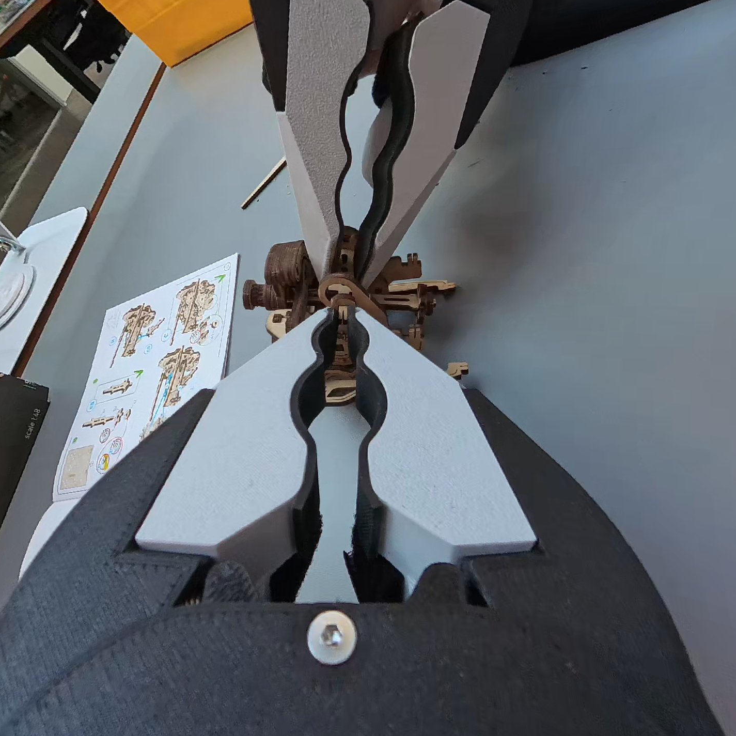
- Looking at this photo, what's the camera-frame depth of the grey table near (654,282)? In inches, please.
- ~6.4 in
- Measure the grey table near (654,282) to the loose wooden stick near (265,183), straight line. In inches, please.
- ~9.9 in
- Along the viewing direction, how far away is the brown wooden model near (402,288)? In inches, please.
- ~6.8 in
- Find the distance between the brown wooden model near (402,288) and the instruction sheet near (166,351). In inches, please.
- ~7.3 in
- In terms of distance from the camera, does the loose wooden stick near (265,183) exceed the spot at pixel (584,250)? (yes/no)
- yes
